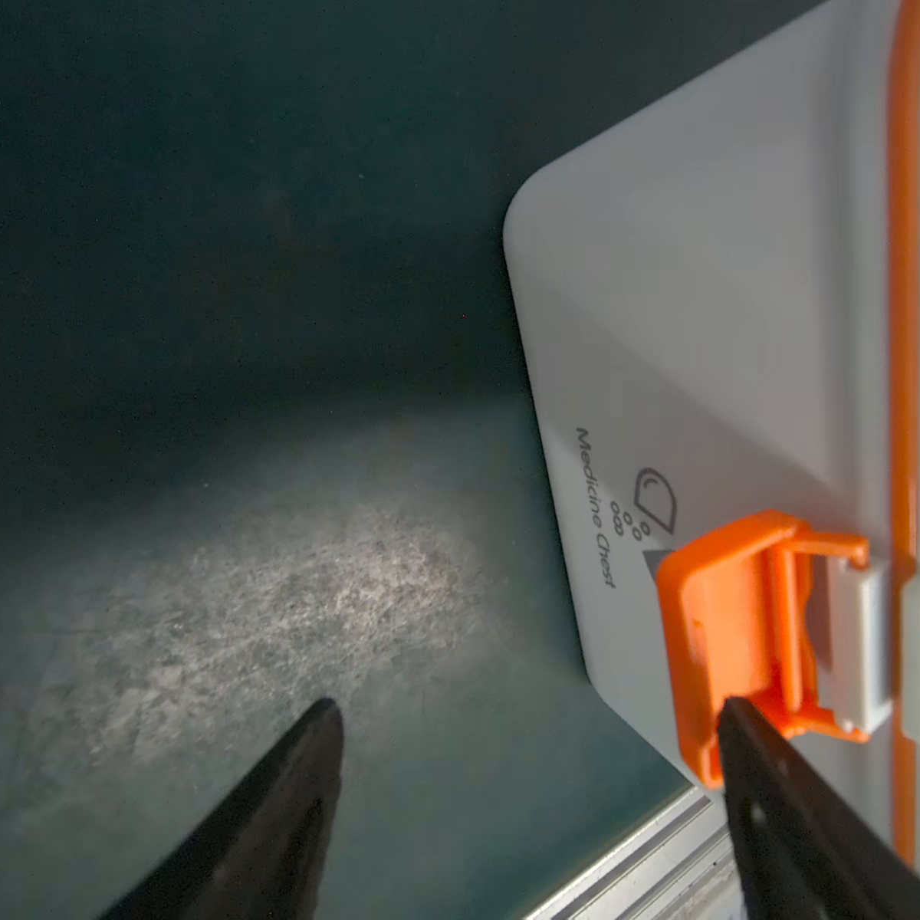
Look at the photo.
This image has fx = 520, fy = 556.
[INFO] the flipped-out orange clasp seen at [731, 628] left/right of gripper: Right
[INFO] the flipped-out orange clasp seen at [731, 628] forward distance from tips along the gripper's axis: 15 millimeters
